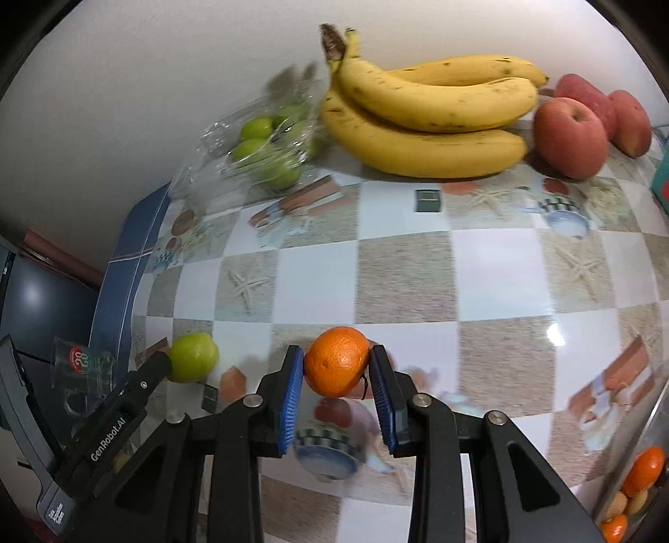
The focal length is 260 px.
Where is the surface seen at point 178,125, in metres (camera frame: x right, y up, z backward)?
(-0.238, 0.249, -0.283)

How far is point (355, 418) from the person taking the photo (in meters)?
0.147

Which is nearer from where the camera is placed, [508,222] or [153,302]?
[508,222]

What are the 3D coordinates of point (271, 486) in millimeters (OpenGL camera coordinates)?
(-47, -152, -148)

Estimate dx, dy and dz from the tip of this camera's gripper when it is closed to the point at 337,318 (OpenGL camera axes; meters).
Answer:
(0.002, 0.016, -0.044)

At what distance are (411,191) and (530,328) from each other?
13.2 centimetres

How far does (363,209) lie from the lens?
0.194 m

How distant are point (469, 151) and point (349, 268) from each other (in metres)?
0.126

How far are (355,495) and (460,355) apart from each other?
114 millimetres

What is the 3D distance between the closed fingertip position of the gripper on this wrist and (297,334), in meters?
0.058

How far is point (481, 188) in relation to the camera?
162 mm

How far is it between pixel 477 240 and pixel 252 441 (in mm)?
168

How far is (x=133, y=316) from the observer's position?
277 millimetres

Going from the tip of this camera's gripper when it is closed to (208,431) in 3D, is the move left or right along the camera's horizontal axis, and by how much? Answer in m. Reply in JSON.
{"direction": "left", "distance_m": 0.039}

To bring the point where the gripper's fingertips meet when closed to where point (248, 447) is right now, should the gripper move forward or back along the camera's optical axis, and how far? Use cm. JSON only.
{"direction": "back", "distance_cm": 7.5}

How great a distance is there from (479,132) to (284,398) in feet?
0.679

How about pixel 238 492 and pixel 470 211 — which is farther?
pixel 470 211

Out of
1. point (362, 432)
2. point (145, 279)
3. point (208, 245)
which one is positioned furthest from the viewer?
point (145, 279)

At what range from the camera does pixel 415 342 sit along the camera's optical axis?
0.487ft

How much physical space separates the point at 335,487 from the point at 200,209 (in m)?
0.337

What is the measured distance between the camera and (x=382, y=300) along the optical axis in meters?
0.164

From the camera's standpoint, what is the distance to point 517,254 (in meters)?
0.137

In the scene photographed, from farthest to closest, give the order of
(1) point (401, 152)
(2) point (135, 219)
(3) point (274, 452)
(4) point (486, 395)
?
(2) point (135, 219) → (1) point (401, 152) → (4) point (486, 395) → (3) point (274, 452)

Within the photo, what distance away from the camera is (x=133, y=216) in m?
0.428

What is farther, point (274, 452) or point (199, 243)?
point (199, 243)

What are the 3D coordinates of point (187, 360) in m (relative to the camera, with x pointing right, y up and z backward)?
(-0.115, -0.058, -0.174)

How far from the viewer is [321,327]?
0.175m
